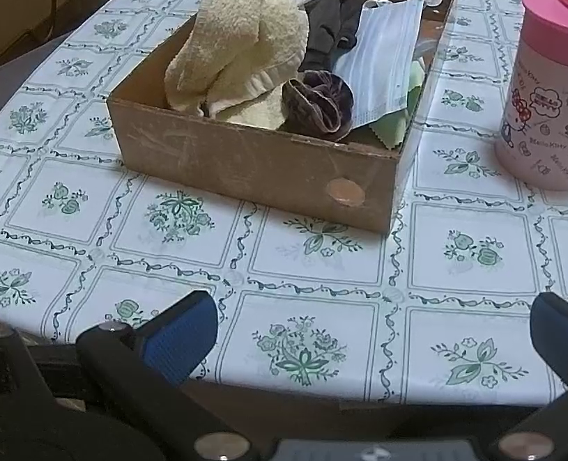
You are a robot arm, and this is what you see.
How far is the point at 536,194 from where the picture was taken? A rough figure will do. 36 centimetres
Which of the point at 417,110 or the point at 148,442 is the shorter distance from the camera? the point at 148,442
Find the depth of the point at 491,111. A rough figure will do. 43 centimetres
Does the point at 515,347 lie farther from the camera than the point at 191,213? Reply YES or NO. NO
